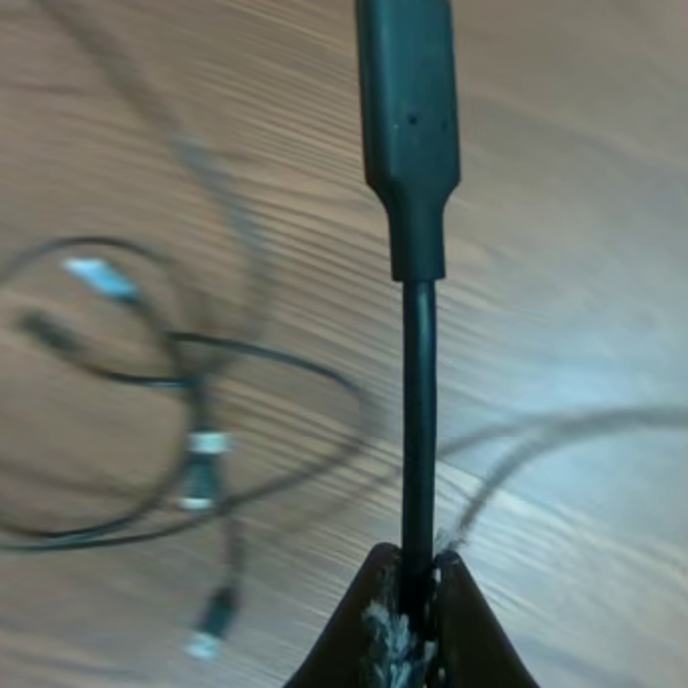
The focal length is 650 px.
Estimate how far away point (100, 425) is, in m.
0.354
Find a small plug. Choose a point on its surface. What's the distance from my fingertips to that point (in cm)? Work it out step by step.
Where the fingertips would meet: at (417, 579), depth ~ 9.5 cm
Small plug: at (220, 607), depth ~ 34.7 cm
Ahead = object depth - fingertip depth = 34.7 - 9.5 = 25.2 cm
Right of the fingertips ~ -10.9 cm
Down from the fingertips ~ 10.4 cm
Total distance = sqrt(ahead**2 + right**2 + down**2) = sqrt(25.2**2 + (-10.9)**2 + 10.4**2) = 29.4 cm
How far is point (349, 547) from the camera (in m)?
0.354
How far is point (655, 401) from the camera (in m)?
0.370
